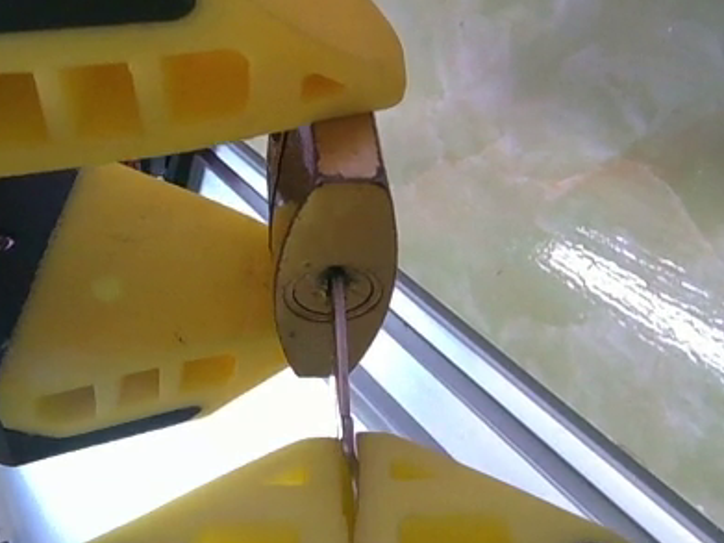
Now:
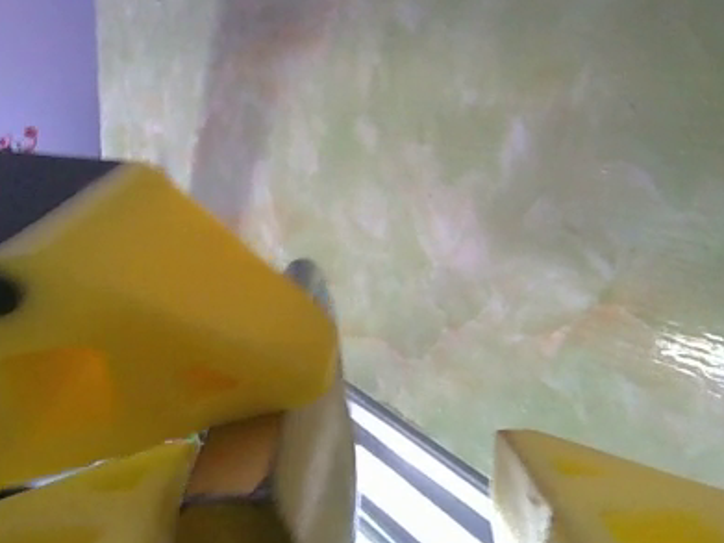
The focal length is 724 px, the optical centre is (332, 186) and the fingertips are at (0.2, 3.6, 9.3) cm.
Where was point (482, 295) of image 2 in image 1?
[492, 132]
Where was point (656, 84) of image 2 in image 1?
out of view
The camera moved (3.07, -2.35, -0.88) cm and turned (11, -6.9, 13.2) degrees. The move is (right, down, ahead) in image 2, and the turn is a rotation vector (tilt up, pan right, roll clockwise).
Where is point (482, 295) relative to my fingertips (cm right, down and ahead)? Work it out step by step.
In image 1: (492, 132)
Lens distortion: small
Corrected for the turn = (492, 132) rotated by (-11, 6.9, -13.2) degrees = (585, 224)
Shift in x = 585 - 482 = 103 px
Pixels from centre = 585 - 332 = 253 px
Depth = (focal length * move right - pixels from centre * move ahead) / shift = (724 * 3.07 - 253 * (-0.88)) / 103 = (2222.68 - (-222.64)) / 103 = 2445.32 / 103 = 23.7 cm
Right of the camera = (x - centre x) * depth / focal length = (482 - 332) * 23.7 / 724 = 4.9 cm
Down from the camera = (y - centre y) * depth / focal length = (295 - 186) * 23.7 / 724 = 3.6 cm
From the fingertips = (right, down, depth) - fingertips = (4.9, 3.6, 23.7) - (0.2, 3.6, 9.3) = (4.7, 0.0, 14.4) cm
Between the fingers? no
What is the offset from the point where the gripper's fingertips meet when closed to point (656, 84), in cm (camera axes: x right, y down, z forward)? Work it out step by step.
In image 1: out of view, so can't triangulate
Depth ≈ 17.6 cm
Right of the camera = (x - centre x) * depth / focal length = (656 - 332) * 17.6 / 724 = 7.9 cm
Down from the camera = (y - centre y) * depth / focal length = (84 - 186) * 17.6 / 724 = -2.5 cm
From the fingertips = (right, down, depth) - fingertips = (7.9, -2.5, 17.6) - (0.2, 3.6, 9.3) = (7.7, -6.1, 8.3) cm
Between the fingers? no
